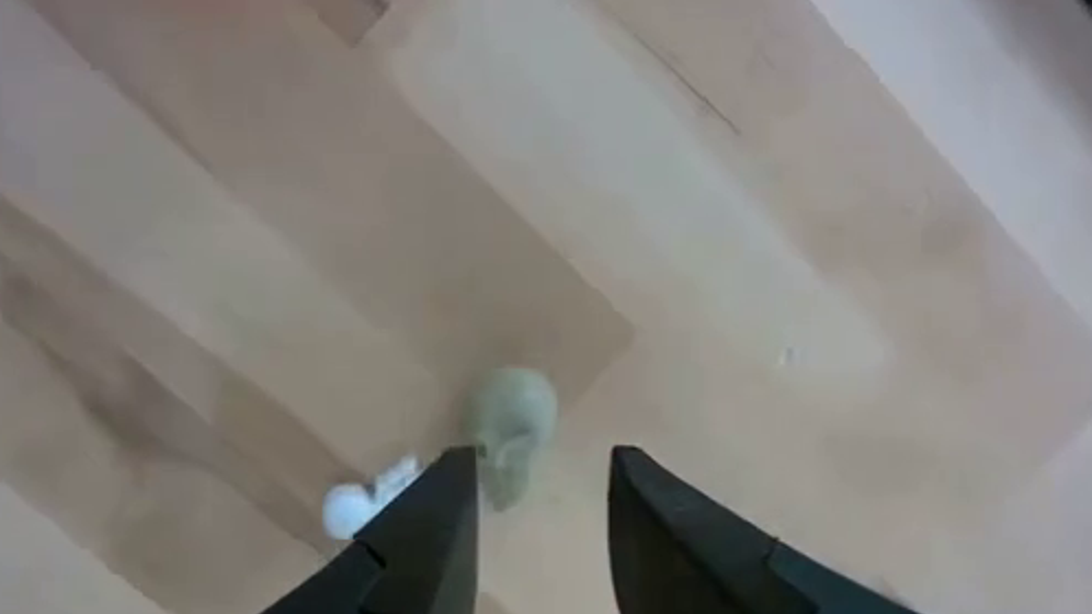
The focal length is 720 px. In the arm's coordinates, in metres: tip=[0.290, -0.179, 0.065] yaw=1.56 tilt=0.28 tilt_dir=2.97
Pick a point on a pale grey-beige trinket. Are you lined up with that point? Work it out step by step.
Pale grey-beige trinket: pixel (509, 417)
Where the gripper would land: (518, 417)
Offset right in the image ≈ -0.002 m
Offset up in the image ≈ 0.001 m
Image right, in the arm's axes = (cos(yaw), sin(yaw)) = (cos(1.56), sin(1.56)) = (0.011, 1.000)
Image up, in the arm's axes = (-sin(yaw), cos(yaw)) = (-1.000, 0.011)
Move = offset right · image right + offset up · image up = -0.002 · (0.011, 1.000) + 0.001 · (-1.000, 0.011) = (-0.001, -0.002) m
Target = tip + move = (0.290, -0.179) + (-0.001, -0.002) = (0.289, -0.181) m
Distance to move = √((-0.001)² + (-0.002)²) = 0.002 m
Lined up (within 0.02 m)? 0.002 < 0.02, so yes
